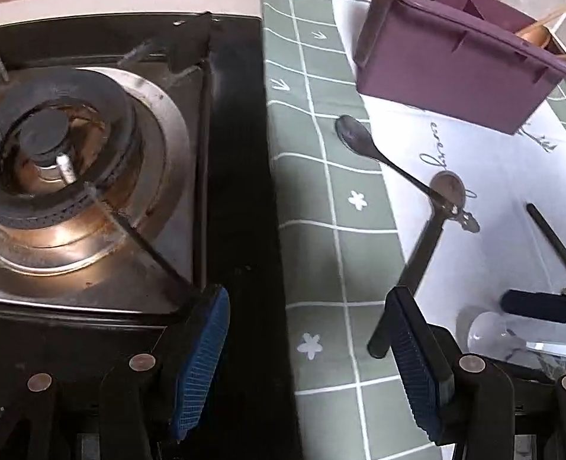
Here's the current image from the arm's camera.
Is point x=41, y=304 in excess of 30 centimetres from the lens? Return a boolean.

false

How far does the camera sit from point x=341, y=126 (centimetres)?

Approximately 26.3 centimetres.

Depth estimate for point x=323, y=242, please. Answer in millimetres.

It's 216 millimetres away.

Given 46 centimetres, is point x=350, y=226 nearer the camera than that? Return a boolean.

true

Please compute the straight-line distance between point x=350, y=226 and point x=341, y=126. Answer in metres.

Somewhere around 0.082 metres.

